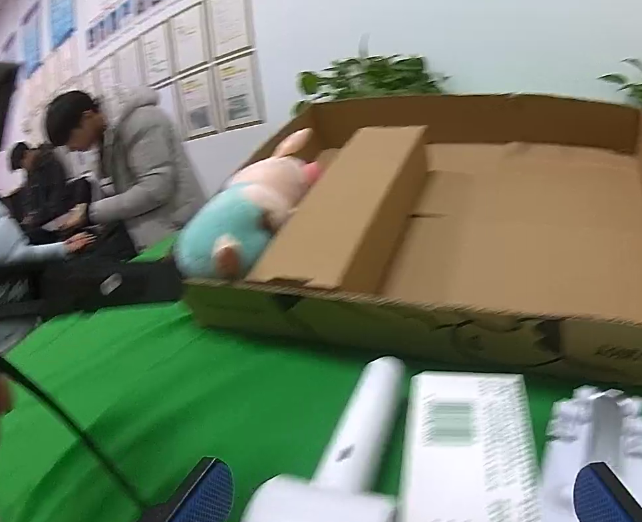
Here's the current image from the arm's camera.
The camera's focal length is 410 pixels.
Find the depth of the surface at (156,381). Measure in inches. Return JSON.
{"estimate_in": 13.2}
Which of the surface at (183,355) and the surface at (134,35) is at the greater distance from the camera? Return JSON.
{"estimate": "surface at (134,35)"}
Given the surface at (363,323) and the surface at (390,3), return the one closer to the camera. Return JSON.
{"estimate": "surface at (363,323)"}
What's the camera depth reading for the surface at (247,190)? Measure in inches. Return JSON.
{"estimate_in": 15.1}
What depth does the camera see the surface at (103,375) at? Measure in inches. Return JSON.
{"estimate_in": 14.3}
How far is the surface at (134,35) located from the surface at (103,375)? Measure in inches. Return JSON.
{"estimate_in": 83.9}
